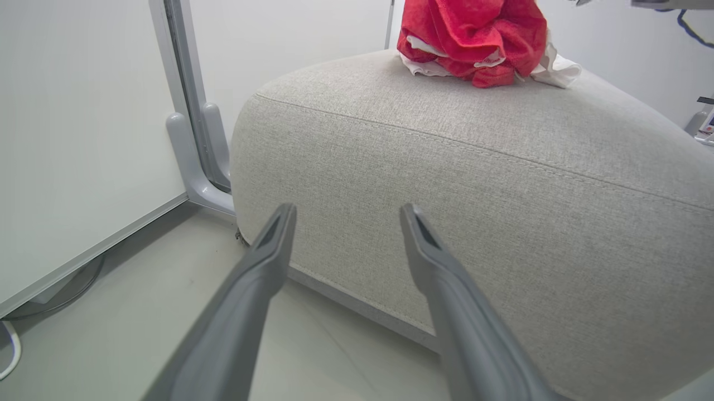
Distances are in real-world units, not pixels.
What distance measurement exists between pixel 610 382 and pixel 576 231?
16.7 cm

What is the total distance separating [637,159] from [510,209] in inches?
4.17

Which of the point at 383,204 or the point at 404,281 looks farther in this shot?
the point at 404,281

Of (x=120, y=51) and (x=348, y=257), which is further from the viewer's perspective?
(x=120, y=51)

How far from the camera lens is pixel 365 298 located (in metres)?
0.344

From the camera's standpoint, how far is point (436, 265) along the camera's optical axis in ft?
0.238

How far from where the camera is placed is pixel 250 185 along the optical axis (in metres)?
0.352

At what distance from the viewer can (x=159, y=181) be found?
1.682 ft

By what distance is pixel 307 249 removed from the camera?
13.79 inches

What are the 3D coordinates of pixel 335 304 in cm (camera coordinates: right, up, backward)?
(-3.6, -19.4, -47.0)

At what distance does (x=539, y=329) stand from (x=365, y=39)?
1229mm

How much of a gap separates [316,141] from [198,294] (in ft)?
1.222

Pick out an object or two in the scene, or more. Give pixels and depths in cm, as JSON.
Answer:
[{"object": "clothing", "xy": [474, 38], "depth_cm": 26.5}]

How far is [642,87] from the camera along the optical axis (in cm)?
90.8

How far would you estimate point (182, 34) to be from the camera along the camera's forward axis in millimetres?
471

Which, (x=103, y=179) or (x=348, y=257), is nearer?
(x=348, y=257)

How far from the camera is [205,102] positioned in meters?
0.558

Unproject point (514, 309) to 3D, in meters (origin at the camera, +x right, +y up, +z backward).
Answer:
(0.146, -0.109, -0.248)
